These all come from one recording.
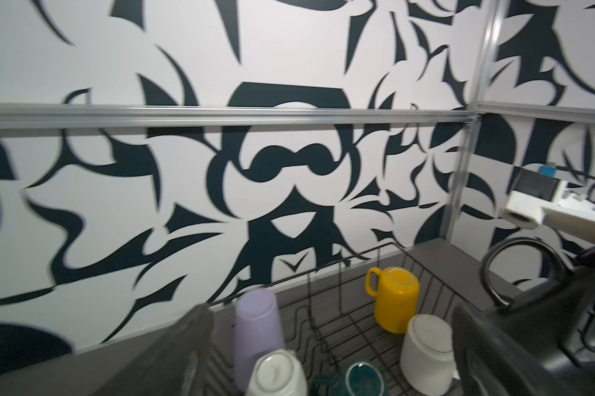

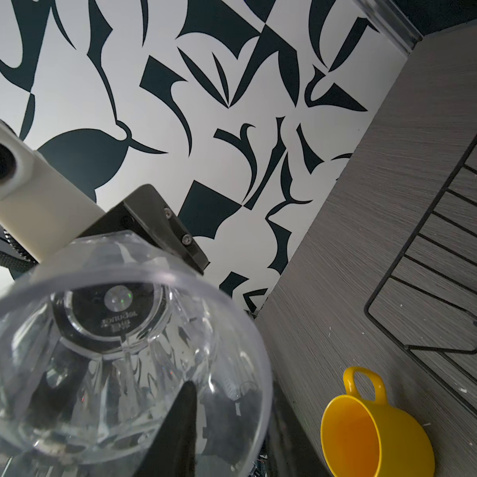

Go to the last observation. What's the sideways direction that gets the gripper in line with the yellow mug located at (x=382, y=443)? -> Right.
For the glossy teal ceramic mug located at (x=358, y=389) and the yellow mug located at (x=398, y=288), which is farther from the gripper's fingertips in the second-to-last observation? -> The yellow mug.
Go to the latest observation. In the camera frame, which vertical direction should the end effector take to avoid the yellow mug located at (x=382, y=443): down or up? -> Up.
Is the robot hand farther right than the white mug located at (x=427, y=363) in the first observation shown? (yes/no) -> No.
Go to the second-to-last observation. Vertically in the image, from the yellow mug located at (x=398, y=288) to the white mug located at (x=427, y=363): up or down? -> Down.
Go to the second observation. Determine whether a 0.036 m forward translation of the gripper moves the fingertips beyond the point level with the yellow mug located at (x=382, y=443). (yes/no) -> No.
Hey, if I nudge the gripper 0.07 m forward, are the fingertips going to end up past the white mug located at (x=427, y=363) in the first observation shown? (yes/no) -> No.
